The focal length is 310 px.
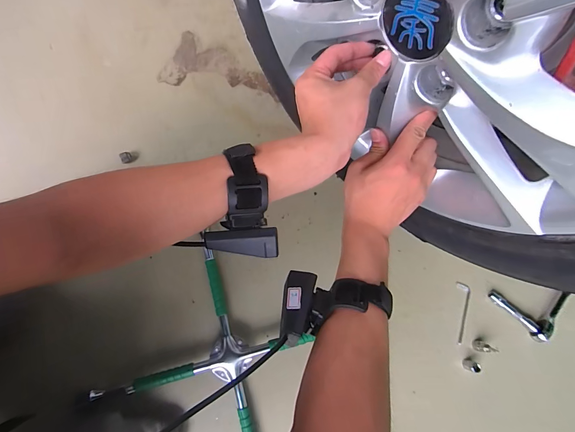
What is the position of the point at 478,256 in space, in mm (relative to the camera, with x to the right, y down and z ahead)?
(219, 46, 384)

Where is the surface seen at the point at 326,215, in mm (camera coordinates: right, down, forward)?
(73, -1, 617)

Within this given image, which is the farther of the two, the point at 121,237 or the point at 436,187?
the point at 436,187

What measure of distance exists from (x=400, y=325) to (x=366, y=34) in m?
0.511

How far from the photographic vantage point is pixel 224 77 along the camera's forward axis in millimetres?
661

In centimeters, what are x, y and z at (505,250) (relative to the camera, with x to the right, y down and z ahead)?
(22.3, 3.4, 34.3)

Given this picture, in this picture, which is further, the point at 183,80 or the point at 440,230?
the point at 183,80

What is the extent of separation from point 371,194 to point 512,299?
0.451m

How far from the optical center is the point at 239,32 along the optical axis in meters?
0.687

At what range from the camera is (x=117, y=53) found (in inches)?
25.50

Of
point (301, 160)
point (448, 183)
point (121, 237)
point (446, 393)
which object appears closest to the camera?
point (121, 237)

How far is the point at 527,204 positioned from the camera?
29.9 cm

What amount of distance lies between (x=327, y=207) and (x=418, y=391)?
14.01 inches

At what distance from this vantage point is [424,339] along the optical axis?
1.987ft

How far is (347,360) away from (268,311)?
317mm

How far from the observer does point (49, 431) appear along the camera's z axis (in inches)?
17.85

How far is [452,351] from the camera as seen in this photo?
1.958ft

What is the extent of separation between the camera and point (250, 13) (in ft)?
1.361

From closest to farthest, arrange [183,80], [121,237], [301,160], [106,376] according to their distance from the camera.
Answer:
[121,237], [301,160], [106,376], [183,80]

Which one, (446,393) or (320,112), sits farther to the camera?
(446,393)

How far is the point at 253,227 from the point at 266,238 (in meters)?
0.015

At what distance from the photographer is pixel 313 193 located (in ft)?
2.053

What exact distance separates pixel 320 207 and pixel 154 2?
24.20 inches
